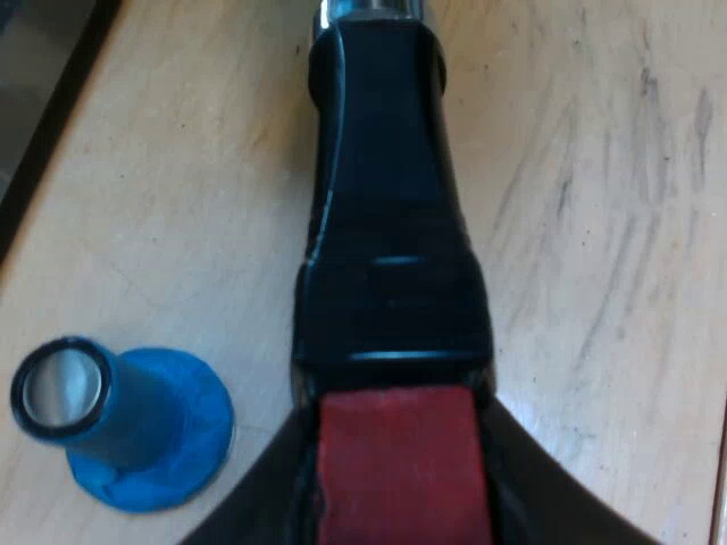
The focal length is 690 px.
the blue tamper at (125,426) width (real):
46 millimeters
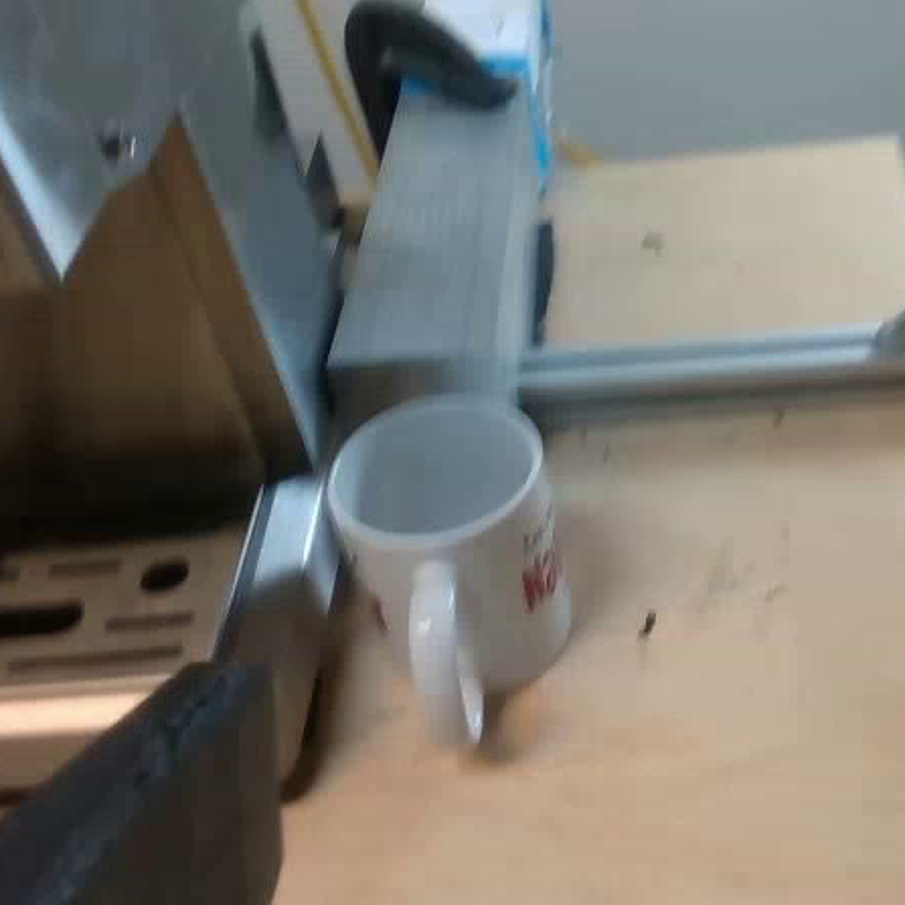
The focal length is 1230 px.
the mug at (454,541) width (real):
73 millimeters
